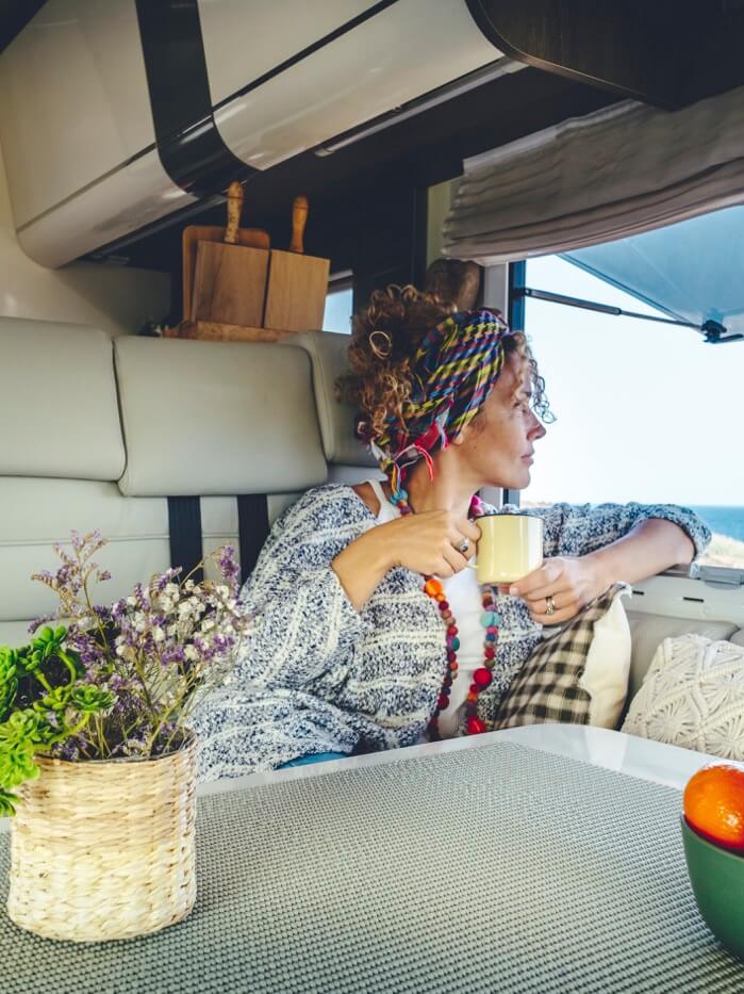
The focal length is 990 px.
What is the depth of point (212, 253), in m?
2.641
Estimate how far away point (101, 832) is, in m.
0.719
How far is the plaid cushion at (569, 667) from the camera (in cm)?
178.6
